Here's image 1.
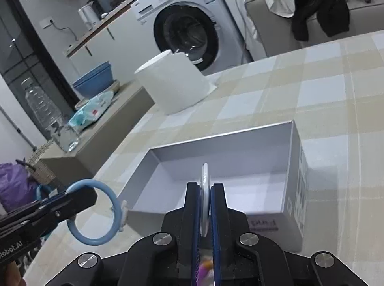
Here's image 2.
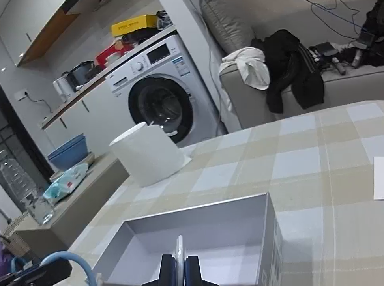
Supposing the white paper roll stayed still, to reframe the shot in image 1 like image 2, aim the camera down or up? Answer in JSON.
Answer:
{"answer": "up"}
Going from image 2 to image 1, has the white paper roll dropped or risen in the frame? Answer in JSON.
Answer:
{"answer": "risen"}
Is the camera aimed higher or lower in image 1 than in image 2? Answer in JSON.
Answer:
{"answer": "lower"}
